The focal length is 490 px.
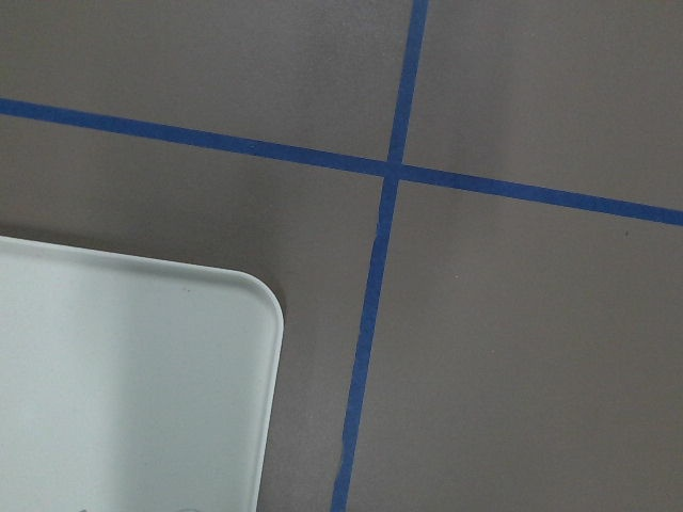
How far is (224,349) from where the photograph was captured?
32.0 cm

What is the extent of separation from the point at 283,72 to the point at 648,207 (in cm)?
26.1

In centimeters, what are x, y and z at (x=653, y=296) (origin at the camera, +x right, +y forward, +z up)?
(21.3, 33.5, -2.9)

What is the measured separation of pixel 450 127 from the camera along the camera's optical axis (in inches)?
12.82

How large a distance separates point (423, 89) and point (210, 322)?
0.207 meters

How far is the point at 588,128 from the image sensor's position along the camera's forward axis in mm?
330

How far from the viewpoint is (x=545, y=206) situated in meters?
0.330

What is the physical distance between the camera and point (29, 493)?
317 mm

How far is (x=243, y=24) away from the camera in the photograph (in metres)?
0.318

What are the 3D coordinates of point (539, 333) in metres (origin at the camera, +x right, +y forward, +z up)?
(0.133, 0.332, -0.053)

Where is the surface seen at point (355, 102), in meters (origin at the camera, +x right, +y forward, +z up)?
(0.009, 0.322, 0.099)

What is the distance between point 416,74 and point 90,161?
219mm

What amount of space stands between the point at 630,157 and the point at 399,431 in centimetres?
24.2

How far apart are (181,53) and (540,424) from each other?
34.2 cm

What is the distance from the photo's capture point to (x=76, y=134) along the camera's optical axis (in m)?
0.315

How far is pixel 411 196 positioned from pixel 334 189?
5.1cm

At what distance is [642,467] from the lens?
0.339m

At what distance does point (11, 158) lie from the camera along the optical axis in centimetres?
31.3
